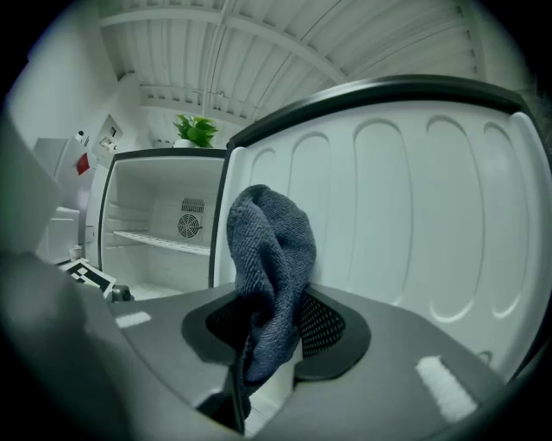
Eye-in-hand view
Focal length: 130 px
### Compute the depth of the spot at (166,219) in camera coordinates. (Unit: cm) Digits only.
39.9

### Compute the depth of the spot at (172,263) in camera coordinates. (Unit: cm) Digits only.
39.3

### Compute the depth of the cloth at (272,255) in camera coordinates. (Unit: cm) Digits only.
7.5

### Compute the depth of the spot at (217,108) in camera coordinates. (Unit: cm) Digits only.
174.9

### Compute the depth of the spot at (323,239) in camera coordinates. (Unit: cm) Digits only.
10.0

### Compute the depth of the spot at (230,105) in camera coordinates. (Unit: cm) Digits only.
168.9

